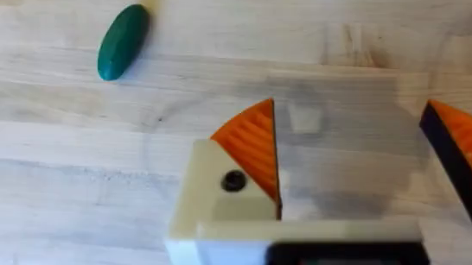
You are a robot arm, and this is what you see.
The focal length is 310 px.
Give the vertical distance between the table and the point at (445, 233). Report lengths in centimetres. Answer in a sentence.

Its height is 0.0 cm.

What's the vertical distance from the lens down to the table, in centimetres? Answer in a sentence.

The camera is at 35.1 cm.

